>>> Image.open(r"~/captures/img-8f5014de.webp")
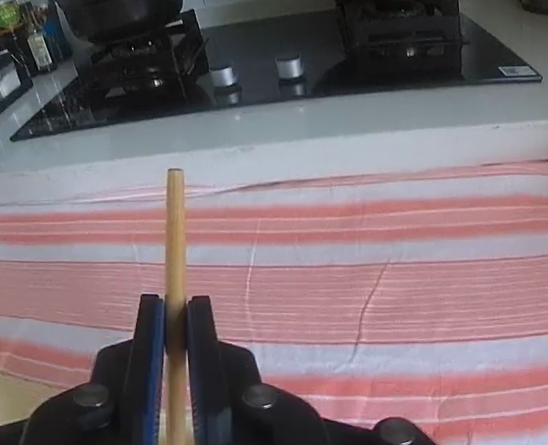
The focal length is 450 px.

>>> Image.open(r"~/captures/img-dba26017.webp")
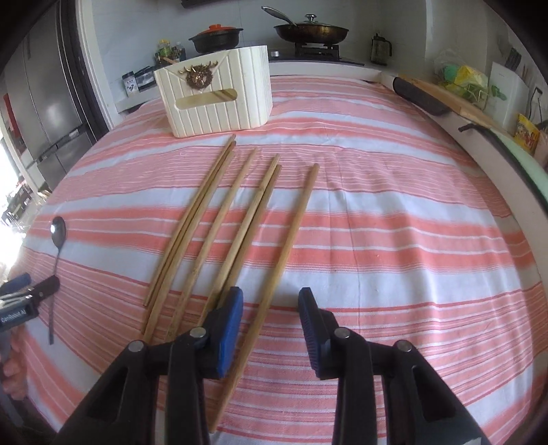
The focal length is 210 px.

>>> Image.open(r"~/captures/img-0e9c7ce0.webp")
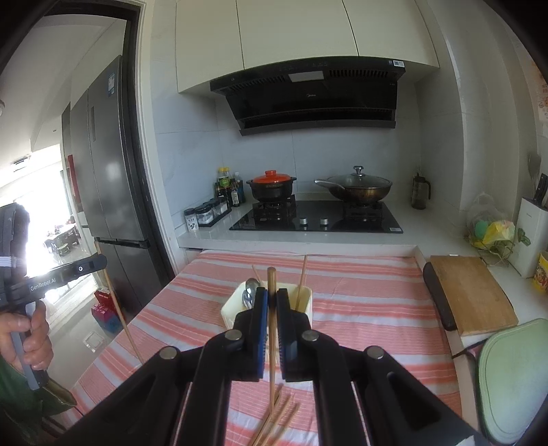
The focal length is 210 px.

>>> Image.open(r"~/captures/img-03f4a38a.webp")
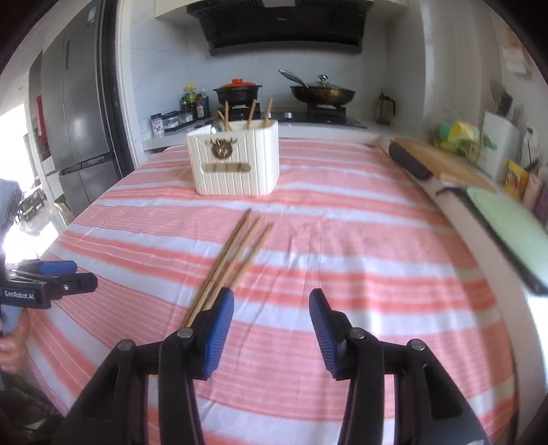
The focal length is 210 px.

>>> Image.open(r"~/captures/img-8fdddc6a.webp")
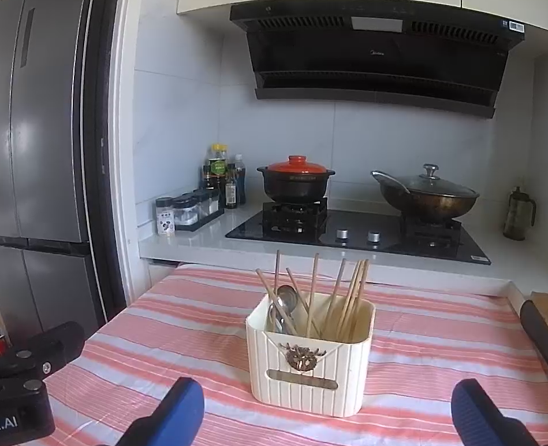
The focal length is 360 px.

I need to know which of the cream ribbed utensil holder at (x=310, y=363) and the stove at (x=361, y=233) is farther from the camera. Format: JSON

{"answer": "stove"}

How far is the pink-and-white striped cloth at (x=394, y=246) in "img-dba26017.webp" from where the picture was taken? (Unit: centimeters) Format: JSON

{"answer_cm": 14.0}

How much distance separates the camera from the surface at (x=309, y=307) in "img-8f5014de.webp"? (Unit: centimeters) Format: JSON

{"answer_cm": 34.9}

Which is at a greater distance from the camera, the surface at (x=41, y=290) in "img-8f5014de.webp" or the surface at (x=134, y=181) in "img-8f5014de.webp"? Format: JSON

{"answer": "surface at (x=134, y=181) in \"img-8f5014de.webp\""}

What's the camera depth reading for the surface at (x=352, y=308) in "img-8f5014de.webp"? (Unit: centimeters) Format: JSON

{"answer_cm": 34.3}

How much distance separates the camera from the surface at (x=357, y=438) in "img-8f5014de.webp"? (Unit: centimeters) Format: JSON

{"answer_cm": 7.7}

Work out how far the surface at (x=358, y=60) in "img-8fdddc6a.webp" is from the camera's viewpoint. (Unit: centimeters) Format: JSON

{"answer_cm": 110.9}

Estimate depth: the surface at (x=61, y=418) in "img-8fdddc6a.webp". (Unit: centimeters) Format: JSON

{"answer_cm": 39.9}

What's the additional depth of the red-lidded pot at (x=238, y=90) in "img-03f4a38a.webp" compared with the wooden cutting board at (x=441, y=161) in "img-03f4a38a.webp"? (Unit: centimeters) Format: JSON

{"answer_cm": 44.5}

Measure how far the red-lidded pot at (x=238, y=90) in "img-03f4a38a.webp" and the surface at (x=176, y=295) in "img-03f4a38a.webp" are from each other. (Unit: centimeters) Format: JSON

{"answer_cm": 97.1}

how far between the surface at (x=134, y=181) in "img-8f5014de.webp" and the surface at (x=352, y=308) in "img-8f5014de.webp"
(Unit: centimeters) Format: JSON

{"answer_cm": 28.6}

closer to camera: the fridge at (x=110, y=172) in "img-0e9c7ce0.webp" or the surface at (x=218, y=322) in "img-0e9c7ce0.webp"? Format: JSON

{"answer": "surface at (x=218, y=322) in \"img-0e9c7ce0.webp\""}

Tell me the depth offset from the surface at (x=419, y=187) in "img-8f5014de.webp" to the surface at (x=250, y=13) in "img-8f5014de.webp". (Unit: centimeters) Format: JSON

{"answer_cm": 45.4}

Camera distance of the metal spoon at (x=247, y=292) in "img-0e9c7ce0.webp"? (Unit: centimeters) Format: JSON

{"answer_cm": 46.0}

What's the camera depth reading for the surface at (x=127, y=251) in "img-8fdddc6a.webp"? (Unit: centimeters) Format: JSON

{"answer_cm": 97.0}

